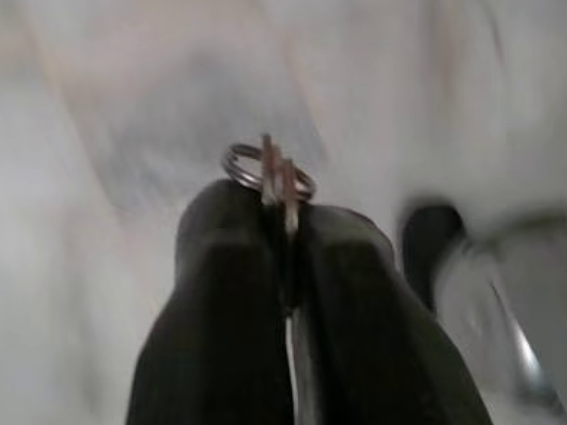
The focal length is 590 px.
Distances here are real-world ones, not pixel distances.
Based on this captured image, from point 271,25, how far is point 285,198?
23.18 inches

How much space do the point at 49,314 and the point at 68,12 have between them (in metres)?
0.35

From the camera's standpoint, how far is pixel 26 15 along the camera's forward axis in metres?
0.65

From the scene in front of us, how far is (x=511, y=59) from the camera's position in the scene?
636 millimetres

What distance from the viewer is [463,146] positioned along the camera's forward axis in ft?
2.13

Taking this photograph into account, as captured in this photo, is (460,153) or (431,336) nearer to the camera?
(431,336)

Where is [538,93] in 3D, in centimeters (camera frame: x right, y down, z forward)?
(26.9, -12.7, 63.9)

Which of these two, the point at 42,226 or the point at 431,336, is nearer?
the point at 431,336

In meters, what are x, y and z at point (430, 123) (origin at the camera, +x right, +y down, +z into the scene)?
(0.157, -0.097, 0.648)

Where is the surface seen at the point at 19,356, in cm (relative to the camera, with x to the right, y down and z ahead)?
(-31.4, 17.1, 68.5)

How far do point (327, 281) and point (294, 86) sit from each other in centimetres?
59.4

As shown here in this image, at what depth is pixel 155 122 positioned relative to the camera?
65.1 centimetres

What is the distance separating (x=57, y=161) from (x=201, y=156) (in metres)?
0.17

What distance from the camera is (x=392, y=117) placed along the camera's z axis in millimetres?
648

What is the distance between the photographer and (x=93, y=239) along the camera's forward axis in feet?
2.17

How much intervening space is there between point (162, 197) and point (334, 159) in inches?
7.73

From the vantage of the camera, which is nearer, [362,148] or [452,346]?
[452,346]

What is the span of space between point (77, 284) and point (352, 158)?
34.4 cm

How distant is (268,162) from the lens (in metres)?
0.09

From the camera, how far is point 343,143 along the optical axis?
0.65m

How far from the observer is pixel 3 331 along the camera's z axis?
68.2cm
